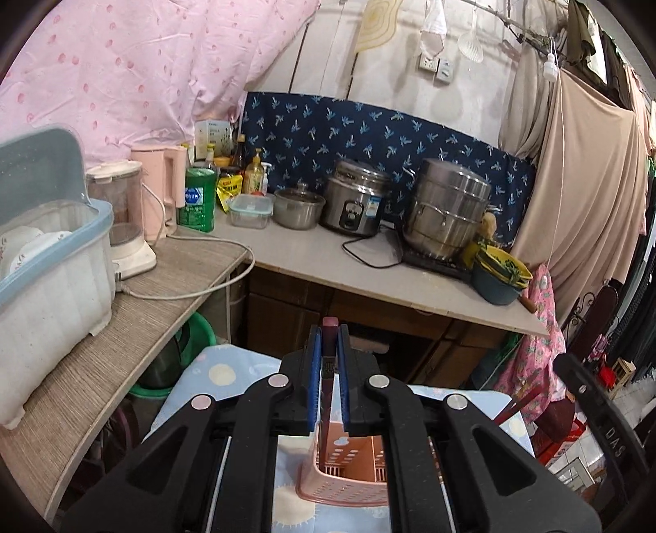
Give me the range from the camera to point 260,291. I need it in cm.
82.3 cm.
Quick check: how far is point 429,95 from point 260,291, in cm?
115.2 cm.
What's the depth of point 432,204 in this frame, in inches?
29.4 in.
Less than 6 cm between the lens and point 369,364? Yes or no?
No.
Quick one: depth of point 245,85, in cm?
87.6 cm.
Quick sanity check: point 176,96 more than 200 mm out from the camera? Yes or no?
Yes.
